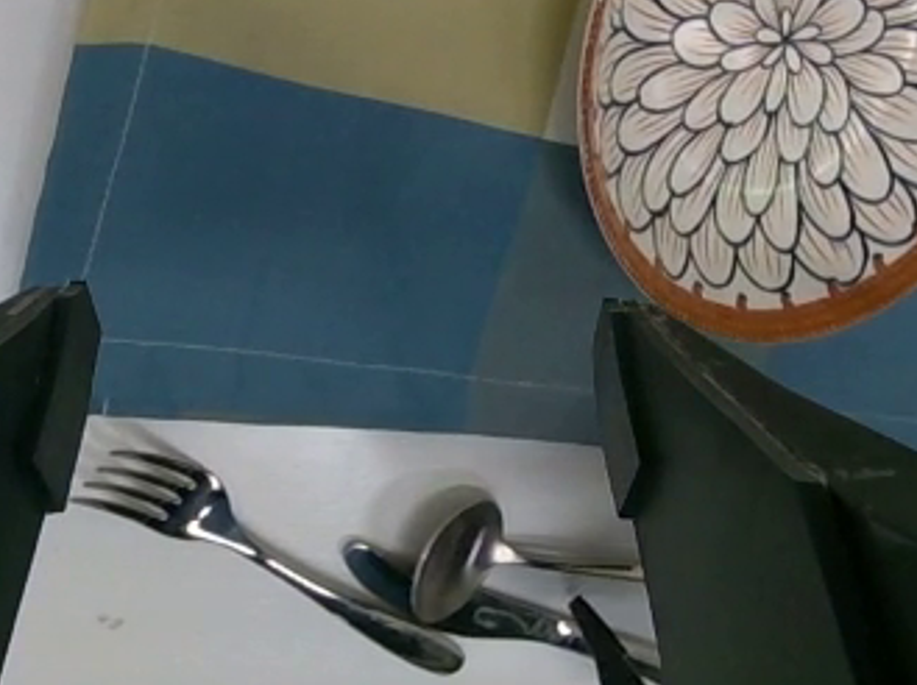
**How far should the hand move laterally to line up with the fork at pixel column 243, row 536, in cm?**
Maybe 4.2 cm to the left.

